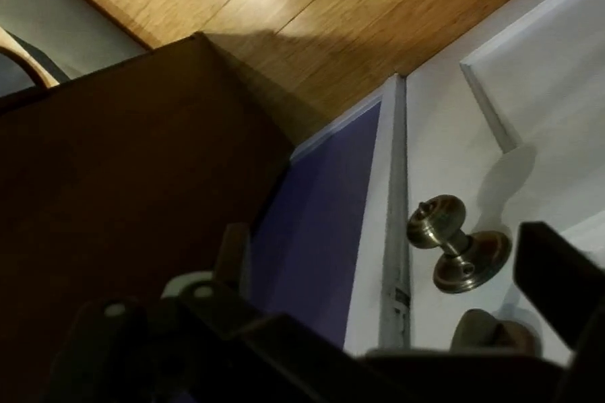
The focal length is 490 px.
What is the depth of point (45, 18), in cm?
121.3
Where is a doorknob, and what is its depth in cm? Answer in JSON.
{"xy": [471, 262], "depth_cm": 38.0}
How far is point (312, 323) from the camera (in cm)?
47.9
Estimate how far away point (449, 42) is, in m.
1.125
